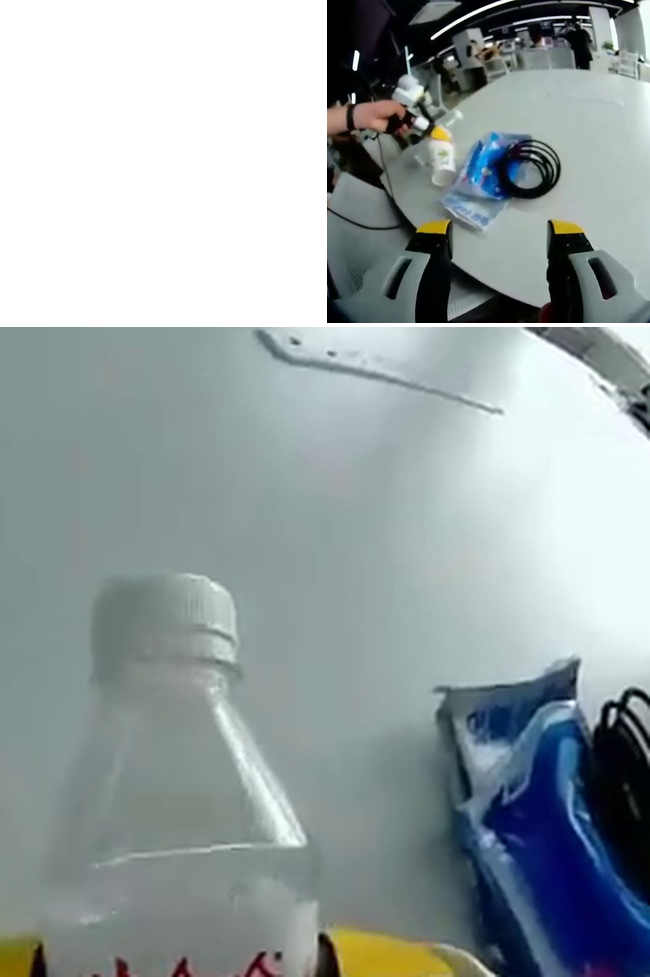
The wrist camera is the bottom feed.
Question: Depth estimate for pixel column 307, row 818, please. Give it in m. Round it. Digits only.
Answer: 0.18

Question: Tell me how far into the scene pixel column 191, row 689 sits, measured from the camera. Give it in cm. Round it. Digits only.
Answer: 8

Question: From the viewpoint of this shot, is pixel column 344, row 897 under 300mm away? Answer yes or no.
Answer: yes

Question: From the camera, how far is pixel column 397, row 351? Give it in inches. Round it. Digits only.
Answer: 20

